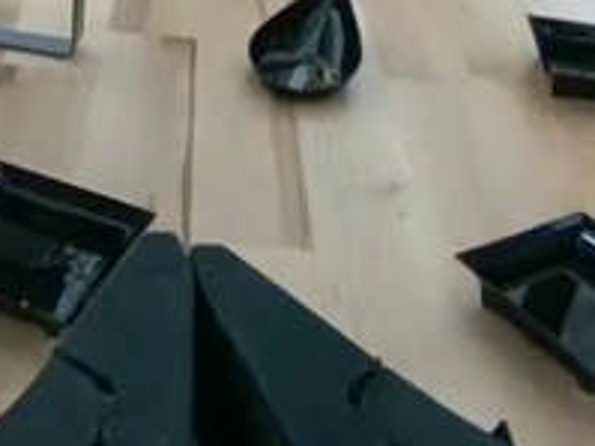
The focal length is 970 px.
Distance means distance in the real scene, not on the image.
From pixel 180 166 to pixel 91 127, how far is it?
1.77 inches

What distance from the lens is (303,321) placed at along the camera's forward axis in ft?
0.28

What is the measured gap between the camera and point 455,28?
0.54 meters

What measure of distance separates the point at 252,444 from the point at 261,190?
0.31 metres

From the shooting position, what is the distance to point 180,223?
1.172 ft

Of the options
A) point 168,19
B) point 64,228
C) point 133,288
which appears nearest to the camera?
point 133,288

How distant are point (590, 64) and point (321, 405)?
17.83 inches

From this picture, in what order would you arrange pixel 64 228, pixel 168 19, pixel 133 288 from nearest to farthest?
pixel 133 288 → pixel 64 228 → pixel 168 19

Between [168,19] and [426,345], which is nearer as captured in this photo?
[426,345]

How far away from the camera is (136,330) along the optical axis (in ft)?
0.27

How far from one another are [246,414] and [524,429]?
240 millimetres

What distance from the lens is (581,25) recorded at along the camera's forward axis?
524mm

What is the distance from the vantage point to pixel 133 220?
33.2 centimetres

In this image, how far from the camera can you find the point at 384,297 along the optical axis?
342 millimetres

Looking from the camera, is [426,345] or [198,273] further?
[426,345]

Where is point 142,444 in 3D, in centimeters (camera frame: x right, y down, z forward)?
(-1.0, 1.4, 6.4)

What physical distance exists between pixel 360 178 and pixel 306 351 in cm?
32.4

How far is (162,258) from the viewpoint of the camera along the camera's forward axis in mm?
99

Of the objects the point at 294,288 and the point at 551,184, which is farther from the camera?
the point at 551,184

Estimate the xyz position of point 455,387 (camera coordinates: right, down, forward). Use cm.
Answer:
(4.5, 4.9, 31.4)

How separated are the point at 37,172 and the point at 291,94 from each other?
14.7 centimetres

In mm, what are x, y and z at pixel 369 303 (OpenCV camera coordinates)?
(22, 26, 337)

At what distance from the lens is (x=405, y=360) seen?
0.32 meters
